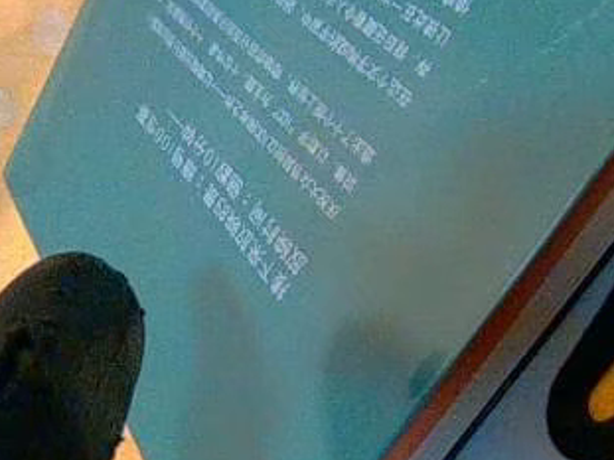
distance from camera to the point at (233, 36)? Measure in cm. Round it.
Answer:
14
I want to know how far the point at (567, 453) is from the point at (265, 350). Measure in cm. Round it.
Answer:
5
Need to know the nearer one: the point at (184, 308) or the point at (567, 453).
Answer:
point at (567, 453)
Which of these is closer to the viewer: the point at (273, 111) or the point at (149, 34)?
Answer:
point at (273, 111)
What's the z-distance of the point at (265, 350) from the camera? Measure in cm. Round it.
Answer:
13
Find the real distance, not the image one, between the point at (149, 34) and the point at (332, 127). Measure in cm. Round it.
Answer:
6
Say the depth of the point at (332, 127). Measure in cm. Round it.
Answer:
12
